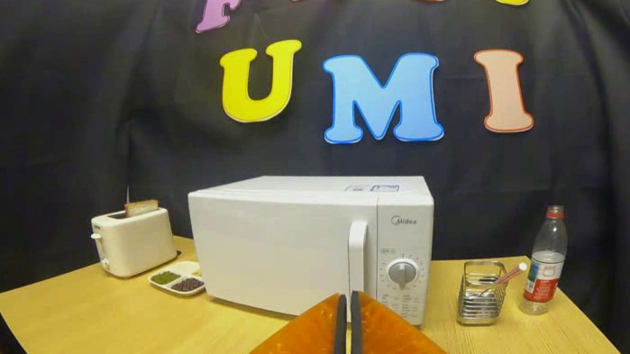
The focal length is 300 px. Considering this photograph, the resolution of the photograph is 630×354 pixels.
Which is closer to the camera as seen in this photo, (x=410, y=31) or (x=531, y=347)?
(x=531, y=347)

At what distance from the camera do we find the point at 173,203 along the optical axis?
0.985 m

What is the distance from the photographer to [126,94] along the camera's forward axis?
979 mm

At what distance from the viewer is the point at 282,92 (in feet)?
2.847

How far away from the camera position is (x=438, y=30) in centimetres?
72.2

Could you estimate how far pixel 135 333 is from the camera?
34.7cm

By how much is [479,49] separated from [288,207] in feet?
2.464

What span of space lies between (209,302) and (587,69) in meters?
1.204

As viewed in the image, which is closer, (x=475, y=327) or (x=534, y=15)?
(x=475, y=327)

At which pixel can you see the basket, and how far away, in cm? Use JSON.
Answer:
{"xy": [481, 293], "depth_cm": 34.8}

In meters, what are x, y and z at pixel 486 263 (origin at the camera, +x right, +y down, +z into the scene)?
(0.280, 0.168, 0.413)

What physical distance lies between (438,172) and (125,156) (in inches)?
43.95

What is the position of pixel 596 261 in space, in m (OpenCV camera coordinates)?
(0.826, 0.299, 0.543)

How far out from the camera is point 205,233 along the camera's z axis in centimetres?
45.7

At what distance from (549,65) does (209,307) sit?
1.099m

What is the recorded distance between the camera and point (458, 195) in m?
0.713

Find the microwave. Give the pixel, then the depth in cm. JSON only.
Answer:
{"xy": [310, 248], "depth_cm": 39.3}

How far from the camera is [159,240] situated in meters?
0.657

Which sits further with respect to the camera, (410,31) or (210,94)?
(210,94)

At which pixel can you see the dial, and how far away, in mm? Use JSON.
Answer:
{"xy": [404, 272], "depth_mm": 350}
